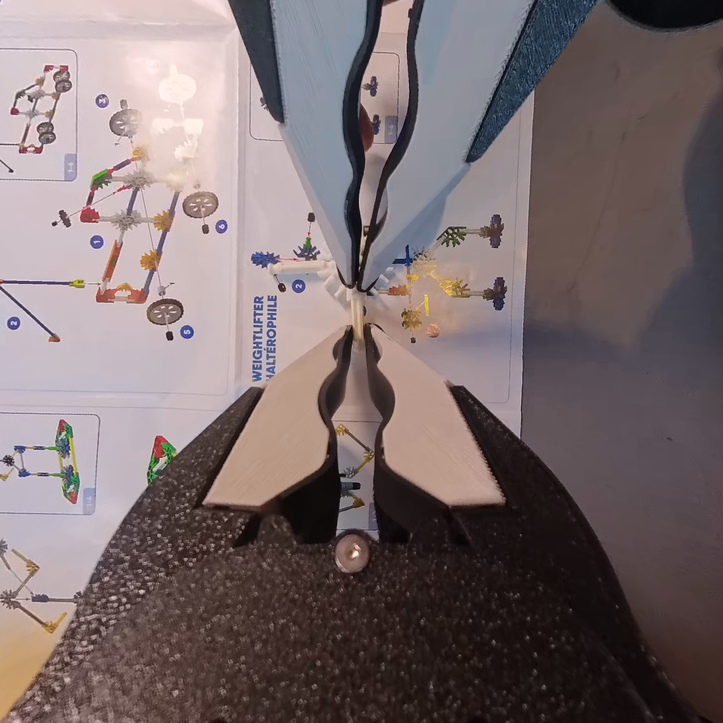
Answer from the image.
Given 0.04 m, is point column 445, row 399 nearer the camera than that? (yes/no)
no

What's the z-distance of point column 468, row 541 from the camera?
It's about 0.058 m away.

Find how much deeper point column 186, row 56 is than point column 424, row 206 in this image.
Depth difference is 0.049 m.

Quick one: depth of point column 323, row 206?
It's 0.107 m away.

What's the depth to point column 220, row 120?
Maybe 0.153 m.

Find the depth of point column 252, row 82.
I'd estimate 0.153 m.

